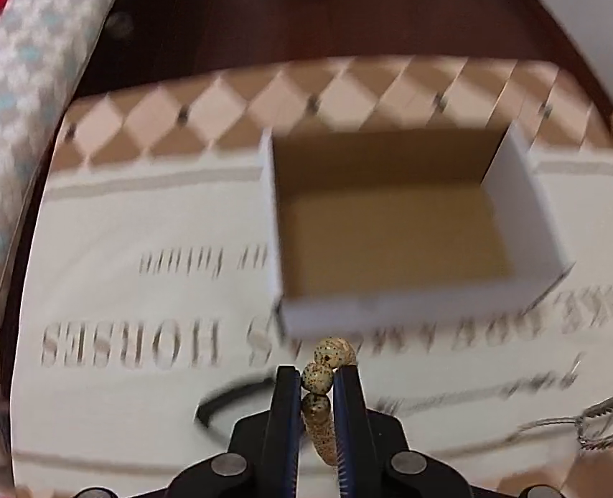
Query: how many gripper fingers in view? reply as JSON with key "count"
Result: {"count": 2}
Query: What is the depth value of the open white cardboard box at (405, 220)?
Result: It's 33.3 cm away.
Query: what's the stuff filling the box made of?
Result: Nothing is filling it, the box is empty.
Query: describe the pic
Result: A black gripper holds a speckled, beaded-looking object in front of an empty open box, white outside and brown inside, on a cloth with upside-down lettering and a diamond-pattern border.
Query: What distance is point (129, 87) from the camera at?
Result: About 108.3 cm from the camera.
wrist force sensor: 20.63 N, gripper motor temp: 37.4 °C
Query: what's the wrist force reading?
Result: 20.63 N
